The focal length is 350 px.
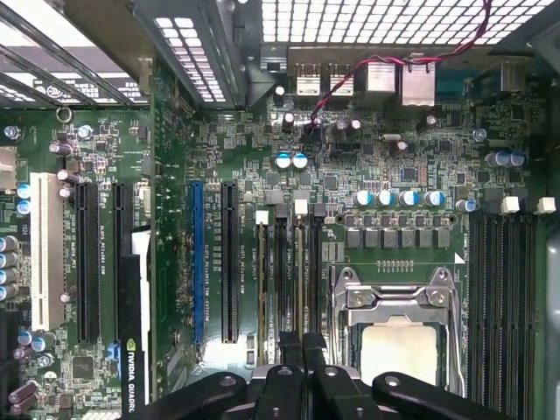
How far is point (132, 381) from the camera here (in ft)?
0.430

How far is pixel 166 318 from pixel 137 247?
0.032 meters

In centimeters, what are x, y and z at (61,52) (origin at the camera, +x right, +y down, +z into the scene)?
(-8.2, -6.1, 12.9)

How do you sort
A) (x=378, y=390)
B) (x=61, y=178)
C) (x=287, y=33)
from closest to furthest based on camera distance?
(x=378, y=390), (x=287, y=33), (x=61, y=178)

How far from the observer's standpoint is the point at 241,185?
0.200 m

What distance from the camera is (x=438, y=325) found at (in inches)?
7.85

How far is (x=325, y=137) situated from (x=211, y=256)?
95 mm

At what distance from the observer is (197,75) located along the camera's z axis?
0.150m

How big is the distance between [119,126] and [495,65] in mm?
208

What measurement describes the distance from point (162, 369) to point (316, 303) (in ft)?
0.307

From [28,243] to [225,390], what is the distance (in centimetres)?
16.7

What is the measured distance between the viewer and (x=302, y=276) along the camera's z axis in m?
0.200

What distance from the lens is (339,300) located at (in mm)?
200

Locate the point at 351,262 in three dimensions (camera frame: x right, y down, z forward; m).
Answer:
(0.042, 0.027, 0.202)

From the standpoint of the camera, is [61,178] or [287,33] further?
[61,178]

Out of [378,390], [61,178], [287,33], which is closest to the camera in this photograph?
[378,390]

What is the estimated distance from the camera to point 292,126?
7.74 inches

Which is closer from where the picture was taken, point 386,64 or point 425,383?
point 425,383

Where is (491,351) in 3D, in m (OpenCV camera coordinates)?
(0.125, 0.080, 0.201)

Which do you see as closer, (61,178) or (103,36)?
(103,36)

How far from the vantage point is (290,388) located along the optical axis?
0.321ft

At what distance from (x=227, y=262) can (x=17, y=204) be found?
12.5cm

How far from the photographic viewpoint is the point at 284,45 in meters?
0.165
